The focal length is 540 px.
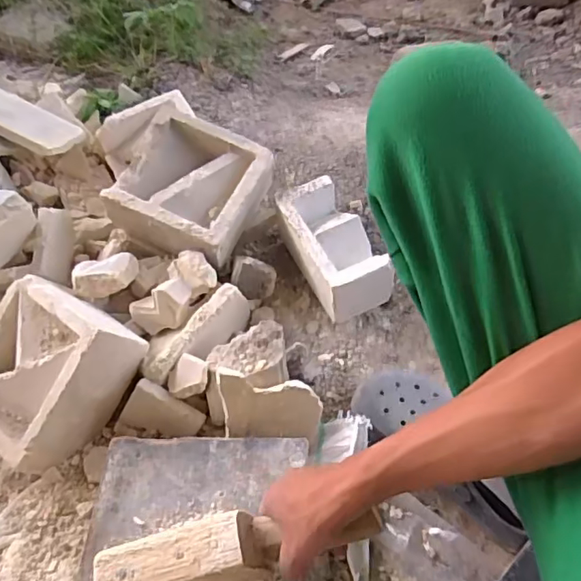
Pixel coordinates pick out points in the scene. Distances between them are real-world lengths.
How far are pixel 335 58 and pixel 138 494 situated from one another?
1377 millimetres

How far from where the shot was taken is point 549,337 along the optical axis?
0.381m

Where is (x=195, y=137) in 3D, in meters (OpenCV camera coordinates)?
(-0.151, -0.244, 0.863)

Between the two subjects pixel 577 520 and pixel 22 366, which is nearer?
pixel 577 520

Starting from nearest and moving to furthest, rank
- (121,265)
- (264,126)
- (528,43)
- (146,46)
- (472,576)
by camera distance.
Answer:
(472,576) < (121,265) < (264,126) < (146,46) < (528,43)

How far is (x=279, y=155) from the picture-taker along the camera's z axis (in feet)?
3.441

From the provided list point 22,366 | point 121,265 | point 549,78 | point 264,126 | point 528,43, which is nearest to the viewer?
point 22,366

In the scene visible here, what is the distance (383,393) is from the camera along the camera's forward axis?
0.680 metres

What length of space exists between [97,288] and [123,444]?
0.771 ft

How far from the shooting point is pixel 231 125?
3.548 feet

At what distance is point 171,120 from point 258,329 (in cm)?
37.9

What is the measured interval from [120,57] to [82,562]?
3.495 ft

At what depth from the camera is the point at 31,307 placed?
0.738m

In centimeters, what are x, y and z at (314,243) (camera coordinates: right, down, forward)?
(3.5, -6.9, 78.8)

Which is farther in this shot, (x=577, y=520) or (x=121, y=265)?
(x=121, y=265)

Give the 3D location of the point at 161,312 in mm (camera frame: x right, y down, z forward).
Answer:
(-182, 31, 769)

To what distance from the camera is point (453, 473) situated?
1.342 feet

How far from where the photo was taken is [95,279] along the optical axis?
77.3 centimetres

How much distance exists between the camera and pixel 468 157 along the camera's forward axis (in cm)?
39.6

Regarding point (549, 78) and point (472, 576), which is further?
point (549, 78)

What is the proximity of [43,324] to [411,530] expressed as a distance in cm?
53.6

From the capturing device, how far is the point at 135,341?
71.8 centimetres

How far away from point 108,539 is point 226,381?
21.6 centimetres
